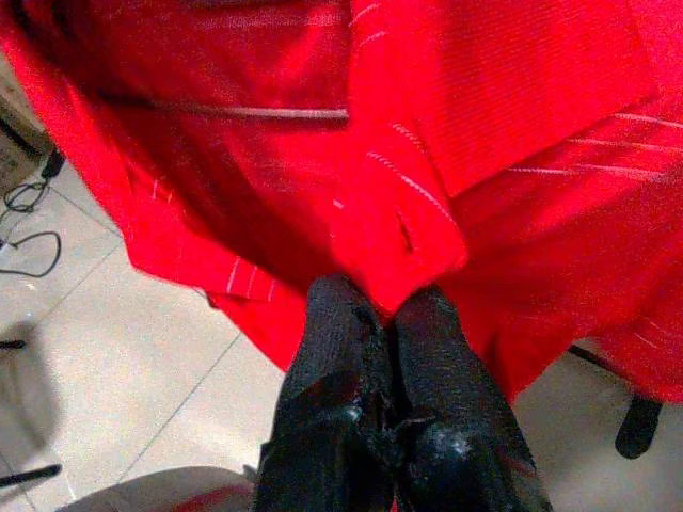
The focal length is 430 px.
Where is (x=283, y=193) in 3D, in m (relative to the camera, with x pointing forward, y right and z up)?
(0.151, -0.019, 0.021)

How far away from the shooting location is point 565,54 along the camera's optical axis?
0.10 m

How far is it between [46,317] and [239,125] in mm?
1255

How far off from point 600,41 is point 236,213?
120mm

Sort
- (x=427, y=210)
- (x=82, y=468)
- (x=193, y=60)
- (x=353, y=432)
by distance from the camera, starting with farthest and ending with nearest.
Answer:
(x=82, y=468), (x=193, y=60), (x=427, y=210), (x=353, y=432)

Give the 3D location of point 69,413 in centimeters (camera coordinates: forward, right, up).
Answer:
(95.3, -59.0, -35.5)

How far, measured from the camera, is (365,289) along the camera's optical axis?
7.5cm

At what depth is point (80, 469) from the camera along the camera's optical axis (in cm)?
88.2

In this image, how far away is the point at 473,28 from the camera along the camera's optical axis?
0.288ft

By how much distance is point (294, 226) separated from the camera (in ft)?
0.51

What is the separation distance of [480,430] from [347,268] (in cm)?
3.5

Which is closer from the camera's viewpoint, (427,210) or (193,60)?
(427,210)

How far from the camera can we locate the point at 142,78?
151 millimetres

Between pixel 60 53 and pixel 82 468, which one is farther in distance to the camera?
pixel 82 468

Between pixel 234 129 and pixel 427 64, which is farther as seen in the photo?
pixel 234 129

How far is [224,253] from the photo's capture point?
148 millimetres

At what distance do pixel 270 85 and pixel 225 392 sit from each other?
82.2cm

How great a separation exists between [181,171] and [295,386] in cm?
11.7

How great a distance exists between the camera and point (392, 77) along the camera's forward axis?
0.09m

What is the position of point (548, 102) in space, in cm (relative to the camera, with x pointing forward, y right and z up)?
(9.9, 4.9, 3.5)

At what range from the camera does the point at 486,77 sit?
0.09 meters

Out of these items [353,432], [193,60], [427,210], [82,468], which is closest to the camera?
[353,432]
